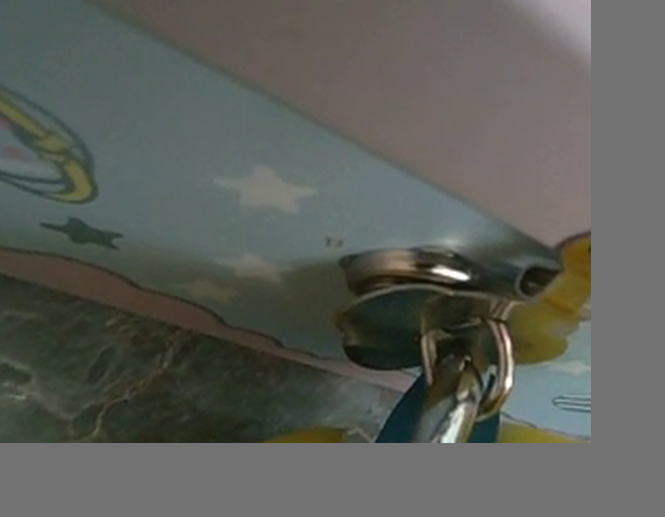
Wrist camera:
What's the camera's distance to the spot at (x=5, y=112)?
Around 0.059 metres.
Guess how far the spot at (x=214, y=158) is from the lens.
Maybe 0.060 metres.
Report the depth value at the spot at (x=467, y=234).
0.063 metres from the camera.
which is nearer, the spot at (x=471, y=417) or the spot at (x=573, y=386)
The nearer one is the spot at (x=471, y=417).
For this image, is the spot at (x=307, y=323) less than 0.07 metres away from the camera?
No.
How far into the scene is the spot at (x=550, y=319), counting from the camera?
Maybe 0.074 metres.
